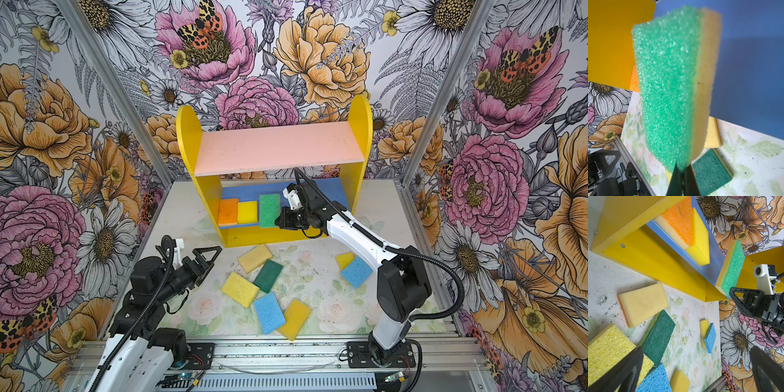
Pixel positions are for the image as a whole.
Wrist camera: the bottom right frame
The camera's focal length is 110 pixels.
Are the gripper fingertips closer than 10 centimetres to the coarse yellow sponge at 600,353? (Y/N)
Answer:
N
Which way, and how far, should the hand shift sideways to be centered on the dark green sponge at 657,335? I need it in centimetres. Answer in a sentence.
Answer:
Laterally, the dark green sponge at 657,335 lies away from the gripper tips by 10.0 centimetres left.
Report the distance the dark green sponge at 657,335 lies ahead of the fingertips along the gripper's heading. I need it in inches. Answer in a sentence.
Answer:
The approach-axis offset between the TCP and the dark green sponge at 657,335 is 5.7 inches.
